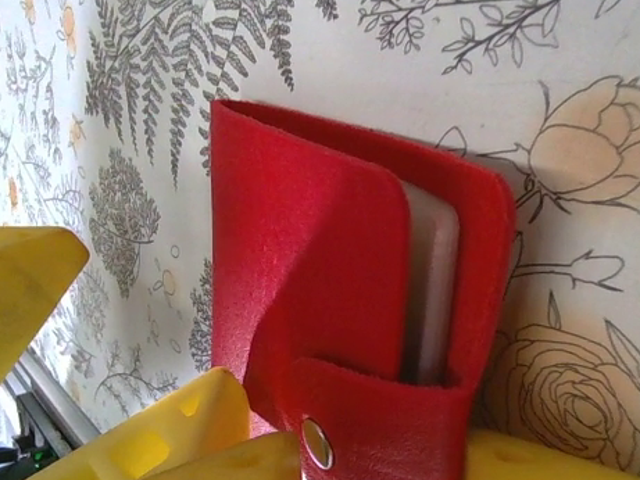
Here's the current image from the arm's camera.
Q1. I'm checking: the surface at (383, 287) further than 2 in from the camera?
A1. Yes

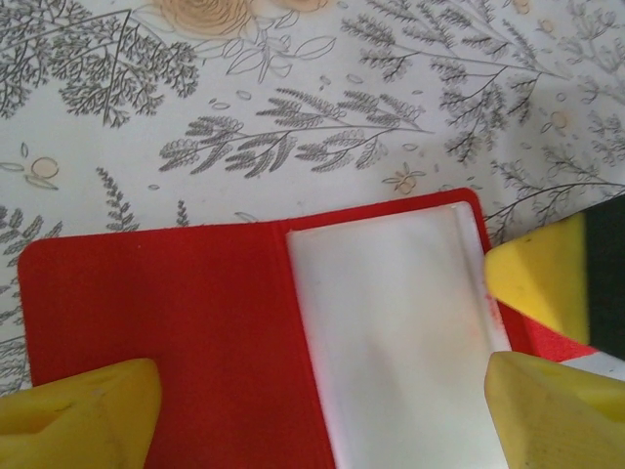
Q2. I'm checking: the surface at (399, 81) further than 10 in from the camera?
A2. No

